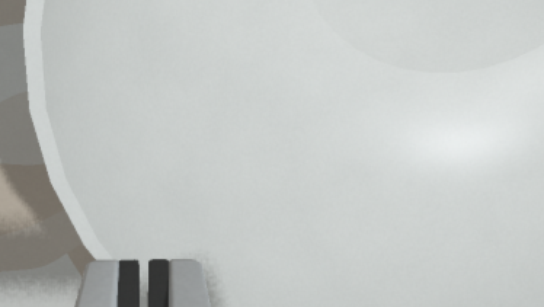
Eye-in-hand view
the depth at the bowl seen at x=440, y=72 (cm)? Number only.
27.7
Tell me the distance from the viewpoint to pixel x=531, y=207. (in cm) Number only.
28.1
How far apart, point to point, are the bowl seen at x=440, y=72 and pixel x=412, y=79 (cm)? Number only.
0.7
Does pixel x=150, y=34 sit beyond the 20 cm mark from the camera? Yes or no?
Yes
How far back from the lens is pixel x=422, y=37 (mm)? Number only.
271
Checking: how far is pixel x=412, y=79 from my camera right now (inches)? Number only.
10.9
